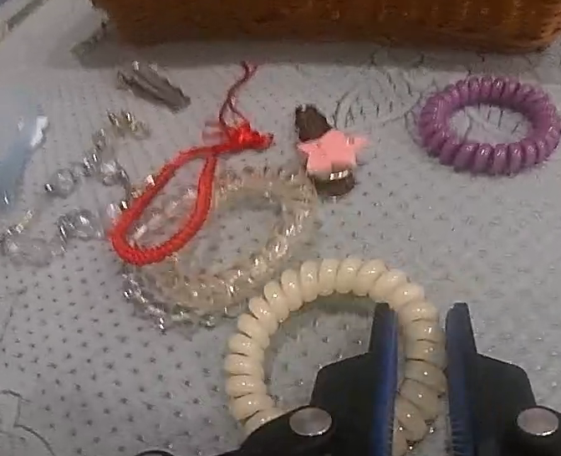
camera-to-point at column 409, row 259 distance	149 mm
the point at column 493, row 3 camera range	188 mm
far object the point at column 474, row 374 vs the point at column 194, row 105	the point at column 194, row 105
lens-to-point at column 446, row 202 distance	161 mm
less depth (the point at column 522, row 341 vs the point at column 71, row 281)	the point at column 522, row 341
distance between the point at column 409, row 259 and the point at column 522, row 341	42 mm
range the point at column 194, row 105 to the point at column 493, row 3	137 mm
